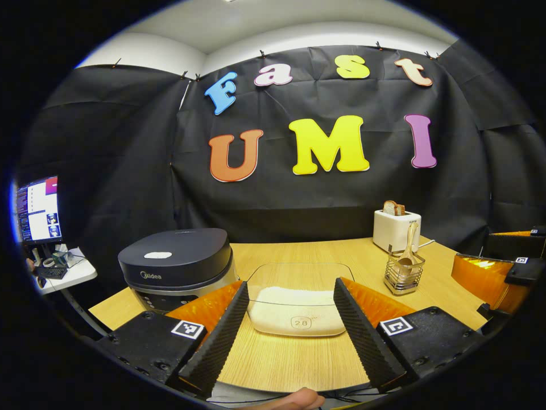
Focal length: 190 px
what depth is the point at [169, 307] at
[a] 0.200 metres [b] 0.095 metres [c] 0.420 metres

a

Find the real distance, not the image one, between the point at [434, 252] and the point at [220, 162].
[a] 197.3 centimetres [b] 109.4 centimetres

b

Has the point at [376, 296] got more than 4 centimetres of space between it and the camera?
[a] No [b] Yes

b

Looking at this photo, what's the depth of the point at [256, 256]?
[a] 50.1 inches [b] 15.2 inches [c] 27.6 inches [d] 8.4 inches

c

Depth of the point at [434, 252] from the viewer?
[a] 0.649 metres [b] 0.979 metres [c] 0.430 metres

c

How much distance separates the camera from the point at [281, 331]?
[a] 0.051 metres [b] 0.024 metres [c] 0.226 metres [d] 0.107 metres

c

